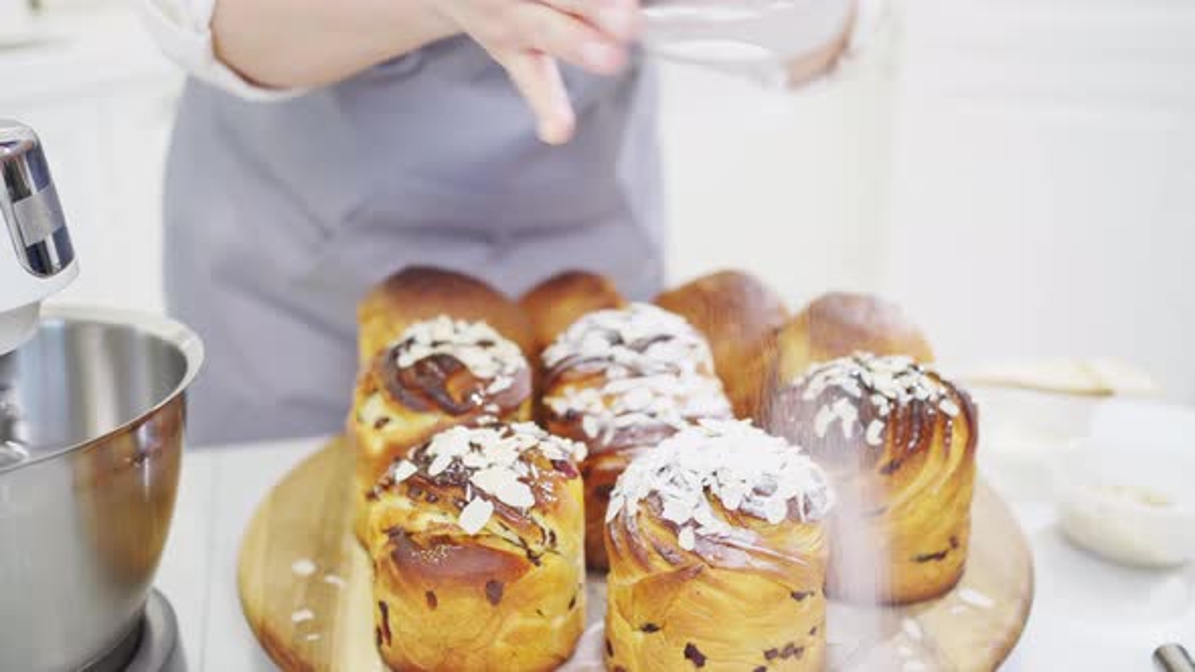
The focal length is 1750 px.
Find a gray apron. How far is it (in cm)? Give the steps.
Pixel: (383, 217)
Edge pixels: (169, 294), (651, 120)
Span in the image = sqrt((651 - 169)^2 + (294 - 120)^2) = 512 px
Physical span ≈ 38.0 cm
Distance from the camera = focal length * physical span / span in the image = 1750 * 38.0 / 512 = 129.9 cm
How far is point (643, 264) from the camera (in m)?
1.37
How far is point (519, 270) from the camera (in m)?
1.30
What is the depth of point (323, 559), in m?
1.00
